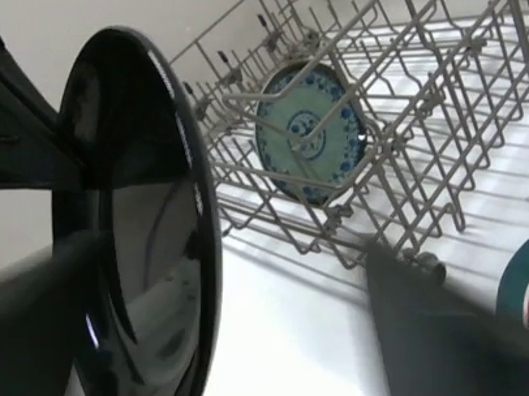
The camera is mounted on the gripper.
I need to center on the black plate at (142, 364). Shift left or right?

left

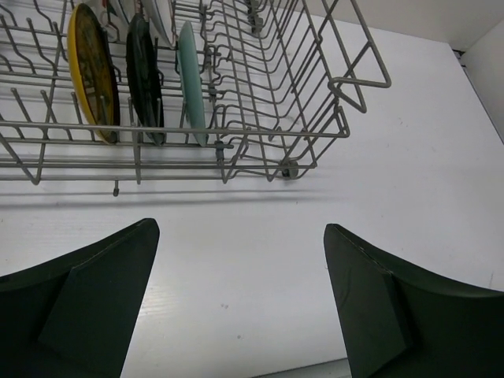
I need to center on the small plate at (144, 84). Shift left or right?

left

